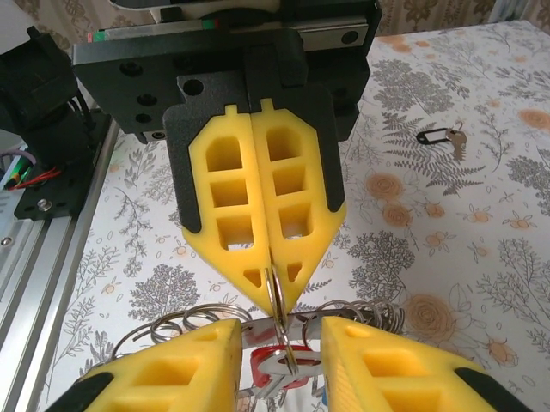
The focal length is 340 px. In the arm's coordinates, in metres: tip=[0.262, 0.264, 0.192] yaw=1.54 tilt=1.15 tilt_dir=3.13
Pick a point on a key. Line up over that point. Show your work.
Key: at (457, 137)
Spot straight below the gripper: (283, 353)
Error right in the picture ≈ 0.218 m
Error up in the picture ≈ 0.296 m
Picture right, in the arm's axes = (cos(yaw), sin(yaw)) = (cos(1.54), sin(1.54)) = (0.031, 1.000)
Picture up, in the arm's axes = (-sin(yaw), cos(yaw)) = (-1.000, 0.031)
Move = error right × picture right + error up × picture up = 0.218 × (0.031, 1.000) + 0.296 × (-1.000, 0.031) = (-0.289, 0.227) m
Target = tip + move = (0.262, 0.264) + (-0.289, 0.227) = (-0.027, 0.491) m
Distance to move = √((-0.289)² + 0.227²) = 0.367 m
Already lined up (within 0.02 m)? 0.367 ≥ 0.02, so no
